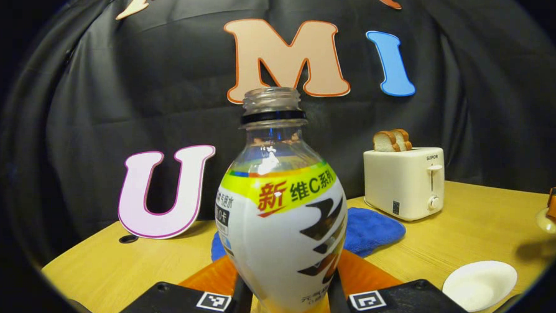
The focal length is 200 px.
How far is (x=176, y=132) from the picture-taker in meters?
0.486

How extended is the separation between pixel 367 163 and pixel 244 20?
0.593 meters

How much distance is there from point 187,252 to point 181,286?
292mm

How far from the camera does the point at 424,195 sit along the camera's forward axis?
0.306 m

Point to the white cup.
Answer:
(479, 284)

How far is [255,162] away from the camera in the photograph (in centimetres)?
7.8

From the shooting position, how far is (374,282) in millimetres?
70

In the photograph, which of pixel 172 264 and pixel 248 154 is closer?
pixel 248 154

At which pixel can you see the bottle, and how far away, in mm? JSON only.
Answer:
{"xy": [282, 221], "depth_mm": 68}

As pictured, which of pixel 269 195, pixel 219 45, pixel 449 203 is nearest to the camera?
pixel 269 195

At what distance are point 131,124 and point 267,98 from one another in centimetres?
56.8

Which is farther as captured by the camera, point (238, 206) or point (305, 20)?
point (305, 20)

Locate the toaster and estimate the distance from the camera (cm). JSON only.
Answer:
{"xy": [404, 182], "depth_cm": 32.3}

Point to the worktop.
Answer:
(471,221)

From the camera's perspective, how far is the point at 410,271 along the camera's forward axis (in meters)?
0.169

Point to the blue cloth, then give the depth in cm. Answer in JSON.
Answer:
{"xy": [375, 229], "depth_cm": 26.2}

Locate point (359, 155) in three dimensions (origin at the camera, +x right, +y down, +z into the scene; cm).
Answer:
(24.4, -0.4, 55.9)

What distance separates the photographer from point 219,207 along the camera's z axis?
78 millimetres

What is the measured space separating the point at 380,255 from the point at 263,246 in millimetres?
254

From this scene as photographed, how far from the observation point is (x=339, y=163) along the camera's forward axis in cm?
55.1

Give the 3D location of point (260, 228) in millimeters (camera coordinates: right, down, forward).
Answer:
(-7, 30, 68)

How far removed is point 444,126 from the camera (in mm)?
566
